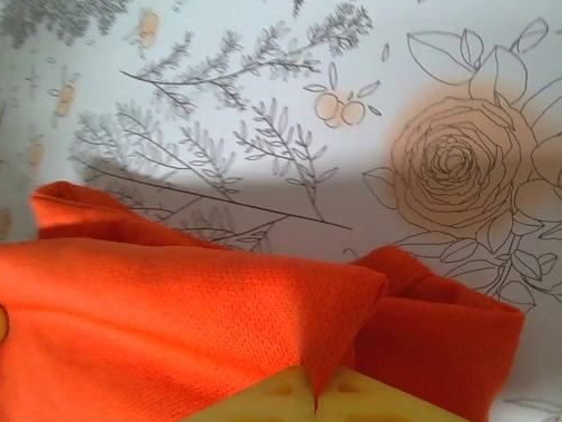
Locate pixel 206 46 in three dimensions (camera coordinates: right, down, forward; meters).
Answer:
(-0.031, -0.068, 0.183)

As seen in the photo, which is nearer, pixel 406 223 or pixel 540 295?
pixel 540 295

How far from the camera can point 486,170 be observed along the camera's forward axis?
0.12 metres

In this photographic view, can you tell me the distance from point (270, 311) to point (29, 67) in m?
0.23

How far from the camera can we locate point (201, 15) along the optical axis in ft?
0.61

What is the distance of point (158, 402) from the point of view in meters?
0.14

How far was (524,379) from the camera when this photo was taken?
10.7 centimetres

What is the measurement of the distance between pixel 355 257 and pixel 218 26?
4.40 inches

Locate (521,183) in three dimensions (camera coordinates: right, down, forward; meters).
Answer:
(0.066, -0.008, 0.114)

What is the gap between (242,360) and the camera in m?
0.11

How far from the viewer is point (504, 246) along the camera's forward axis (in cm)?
11.4

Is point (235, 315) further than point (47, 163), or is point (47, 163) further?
point (47, 163)

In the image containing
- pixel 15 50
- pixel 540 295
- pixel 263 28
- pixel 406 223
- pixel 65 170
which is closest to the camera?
pixel 540 295

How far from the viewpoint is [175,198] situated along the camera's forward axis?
0.592 feet

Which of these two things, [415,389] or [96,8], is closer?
[415,389]

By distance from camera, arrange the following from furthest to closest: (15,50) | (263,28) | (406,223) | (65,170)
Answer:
(15,50) → (65,170) → (263,28) → (406,223)

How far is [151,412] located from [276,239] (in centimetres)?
7.1

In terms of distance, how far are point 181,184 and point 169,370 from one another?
7.3 cm

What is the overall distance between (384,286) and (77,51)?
0.21m

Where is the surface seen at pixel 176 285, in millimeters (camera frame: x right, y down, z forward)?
(-30, 21, 126)

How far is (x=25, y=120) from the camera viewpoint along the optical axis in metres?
0.25

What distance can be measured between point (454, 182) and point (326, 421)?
82 millimetres

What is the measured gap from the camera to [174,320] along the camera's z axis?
126 millimetres
